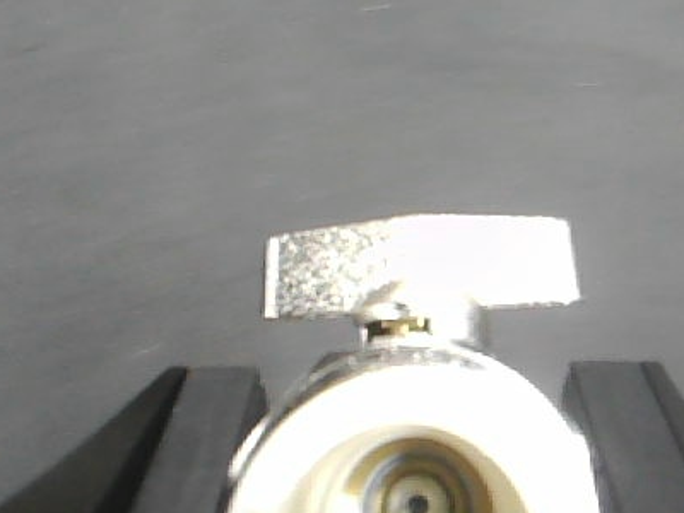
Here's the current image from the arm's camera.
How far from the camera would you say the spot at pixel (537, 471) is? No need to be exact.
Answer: ~9 cm
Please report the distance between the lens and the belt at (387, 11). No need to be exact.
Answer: ~63 cm
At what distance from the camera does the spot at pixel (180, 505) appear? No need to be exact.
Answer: ~9 cm
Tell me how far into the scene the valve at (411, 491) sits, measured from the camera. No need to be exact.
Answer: ~11 cm
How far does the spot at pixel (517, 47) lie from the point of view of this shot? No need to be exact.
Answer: ~60 cm
